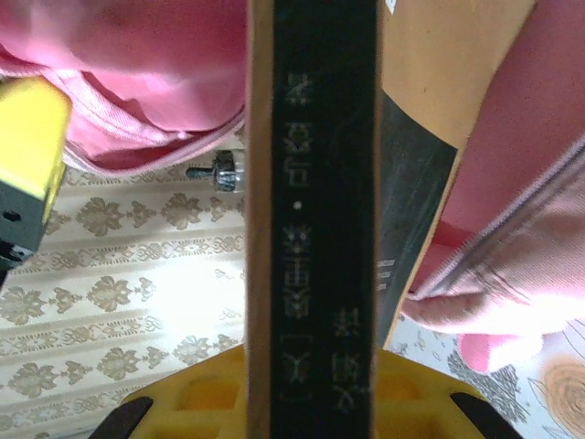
What's the camera depth reading for pixel x=31, y=363?
59.8 cm.
Between pixel x=78, y=400 and pixel x=162, y=370, how far is it?
14.8 cm.
Please tell me whether pixel x=87, y=226 or pixel x=162, y=370 is farther from the camera.
Pixel x=162, y=370.
How much extra distance from the camera does pixel x=106, y=373 have compared with pixel x=5, y=291?
8.4 cm.
Estimate depth: pixel x=78, y=400.
63.9 cm.
Distance from pixel x=106, y=373 to pixel x=31, y=363?
11.9 cm.
